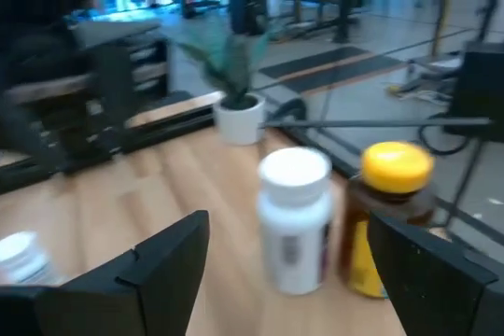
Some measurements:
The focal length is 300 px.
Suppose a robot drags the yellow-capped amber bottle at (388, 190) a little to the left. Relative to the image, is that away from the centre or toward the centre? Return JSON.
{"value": "toward the centre"}
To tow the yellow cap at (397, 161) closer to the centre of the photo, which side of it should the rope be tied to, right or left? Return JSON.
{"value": "left"}
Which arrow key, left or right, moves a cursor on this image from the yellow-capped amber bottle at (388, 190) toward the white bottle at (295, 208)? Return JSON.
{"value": "left"}
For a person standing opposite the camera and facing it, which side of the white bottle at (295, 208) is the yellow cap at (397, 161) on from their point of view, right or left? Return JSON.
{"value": "left"}
